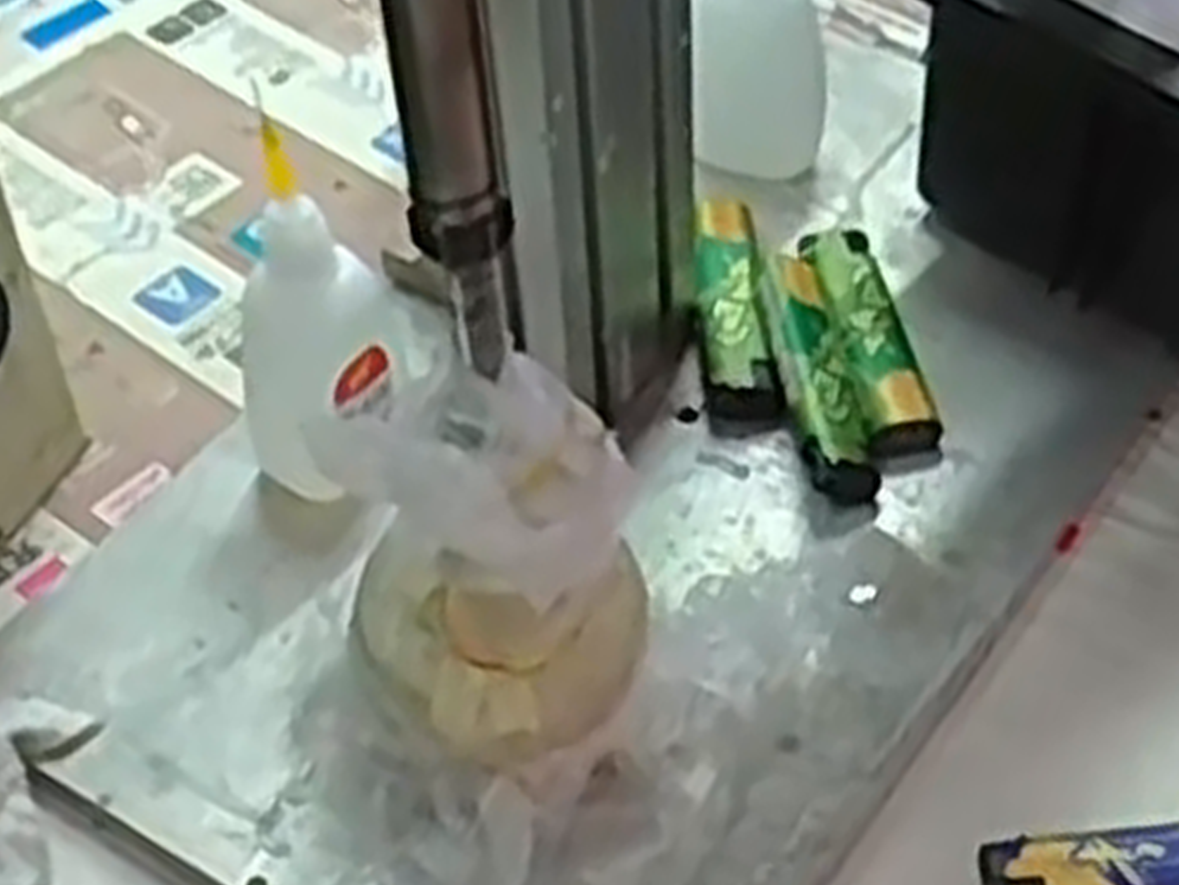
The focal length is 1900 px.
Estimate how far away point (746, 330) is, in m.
0.521
